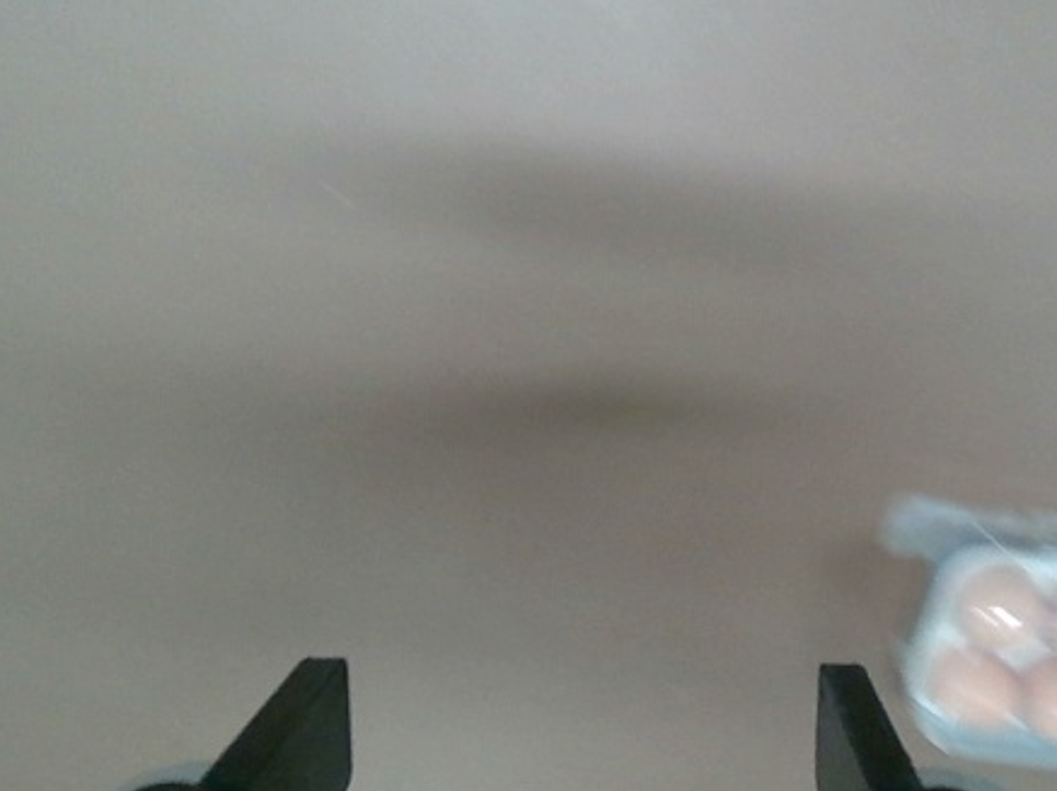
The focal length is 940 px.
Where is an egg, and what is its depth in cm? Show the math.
Position in the image: (971, 685)
Opposite edges: (929, 672), (1020, 706)
Span in pixels = √((1020 - 929)² + (706 - 672)²) = 97 px
True span ≈ 5.0 cm
Depth = focal length · true span / span in pixels = 940 · 5.0 / 97 = 48.5 cm
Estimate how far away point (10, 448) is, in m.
0.436
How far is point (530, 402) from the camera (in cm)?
44.7
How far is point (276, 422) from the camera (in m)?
0.441
